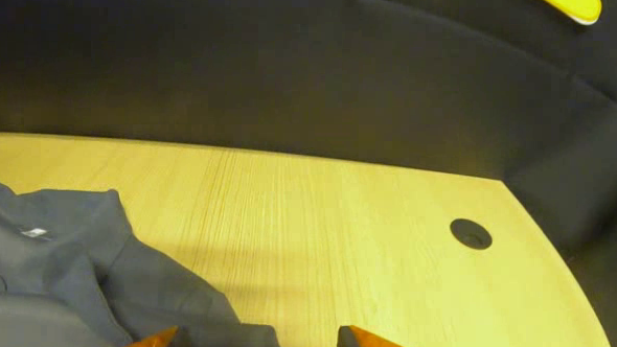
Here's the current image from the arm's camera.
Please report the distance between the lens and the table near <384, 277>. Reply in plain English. Measured from the camera, the table near <384, 277> is 26.8 cm away.
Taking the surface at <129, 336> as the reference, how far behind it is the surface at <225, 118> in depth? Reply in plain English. The front-to-back separation from the surface at <129, 336> back to the surface at <225, 118> is 20.1 cm.
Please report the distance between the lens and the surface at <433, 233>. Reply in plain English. The distance from the camera to the surface at <433, 233> is 33.0 cm.
